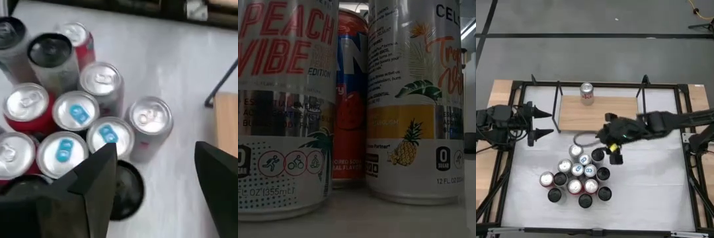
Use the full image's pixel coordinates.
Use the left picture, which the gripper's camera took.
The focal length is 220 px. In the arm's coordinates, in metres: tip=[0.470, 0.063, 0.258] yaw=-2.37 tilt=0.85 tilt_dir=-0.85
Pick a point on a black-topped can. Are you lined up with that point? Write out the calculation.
Black-topped can: pixel (123, 188)
Going straight down, the gripper lands at: (139, 192)
Offset right in the picture ≈ -0.016 m
Offset up in the picture ≈ 0.003 m
Picture right, in the arm's axes = (cos(yaw), sin(yaw)) = (cos(-2.37), sin(-2.37)) = (-0.717, -0.697)
Picture up, in the arm's axes = (-sin(yaw), cos(yaw)) = (0.697, -0.717)
Move = offset right · picture right + offset up · picture up = -0.016 · (-0.717, -0.697) + 0.003 · (0.697, -0.717) = (0.014, 0.009) m
New position = tip + move = (0.470, 0.063) + (0.014, 0.009) = (0.484, 0.072) m
Length of the move = √(0.014² + 0.009²) = 0.017 m
Lined up (within 0.02 m)? 0.017 < 0.02, so yes
